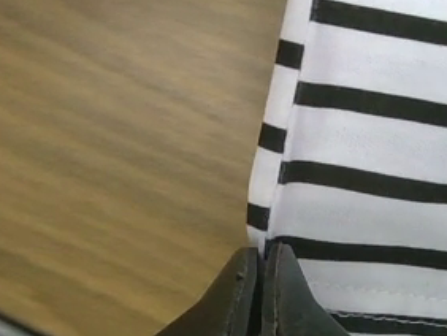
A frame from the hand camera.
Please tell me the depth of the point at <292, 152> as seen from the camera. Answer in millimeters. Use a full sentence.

From where the picture was taken, the point at <292, 152> is about 162mm away.

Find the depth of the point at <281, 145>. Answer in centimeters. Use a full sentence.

The point at <281, 145> lies at roughly 16.3cm from the camera.

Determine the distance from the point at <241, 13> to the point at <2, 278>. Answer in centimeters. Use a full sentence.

The 3D distance between the point at <241, 13> and the point at <2, 278> comes to 11.5cm.

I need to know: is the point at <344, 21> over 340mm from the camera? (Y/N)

N

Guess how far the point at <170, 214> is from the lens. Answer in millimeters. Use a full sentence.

The range from the camera to the point at <170, 214> is 183mm.

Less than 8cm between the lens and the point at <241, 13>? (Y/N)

N

